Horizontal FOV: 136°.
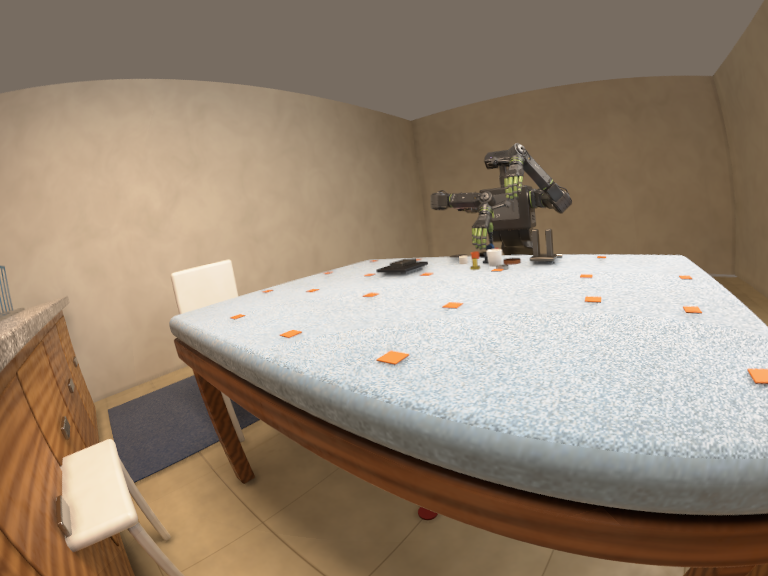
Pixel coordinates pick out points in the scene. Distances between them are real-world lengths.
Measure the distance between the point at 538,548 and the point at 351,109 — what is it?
4.790 meters

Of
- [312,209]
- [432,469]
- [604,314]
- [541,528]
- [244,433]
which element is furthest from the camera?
[312,209]

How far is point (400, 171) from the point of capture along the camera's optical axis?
16.202 feet

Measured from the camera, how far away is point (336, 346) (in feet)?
1.801

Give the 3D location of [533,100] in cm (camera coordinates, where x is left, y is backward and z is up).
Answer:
(-217.7, -380.8, 273.0)

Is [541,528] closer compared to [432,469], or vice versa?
[541,528]

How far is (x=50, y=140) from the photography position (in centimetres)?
138.2

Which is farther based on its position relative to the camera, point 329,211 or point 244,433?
point 329,211

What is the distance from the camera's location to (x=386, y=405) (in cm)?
35.7

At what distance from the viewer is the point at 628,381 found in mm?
284

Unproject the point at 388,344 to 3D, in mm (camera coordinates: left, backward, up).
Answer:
(-7, -528, -93)

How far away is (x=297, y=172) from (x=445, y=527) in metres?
3.538

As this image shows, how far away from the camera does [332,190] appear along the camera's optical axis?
3.858 metres

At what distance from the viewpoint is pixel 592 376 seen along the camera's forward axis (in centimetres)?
31.6

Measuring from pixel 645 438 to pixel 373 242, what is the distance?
4.372 m

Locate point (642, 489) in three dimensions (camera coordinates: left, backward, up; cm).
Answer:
(-21.8, -17.2, -17.0)

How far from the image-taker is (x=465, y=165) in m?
4.785

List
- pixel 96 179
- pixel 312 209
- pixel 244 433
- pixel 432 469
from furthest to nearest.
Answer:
pixel 312 209, pixel 96 179, pixel 244 433, pixel 432 469

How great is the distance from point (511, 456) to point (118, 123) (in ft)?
10.747

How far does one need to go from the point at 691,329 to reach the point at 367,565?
1019 mm

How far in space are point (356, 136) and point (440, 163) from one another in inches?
63.02

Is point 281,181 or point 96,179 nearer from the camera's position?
point 96,179

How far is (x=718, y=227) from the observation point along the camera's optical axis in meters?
2.566
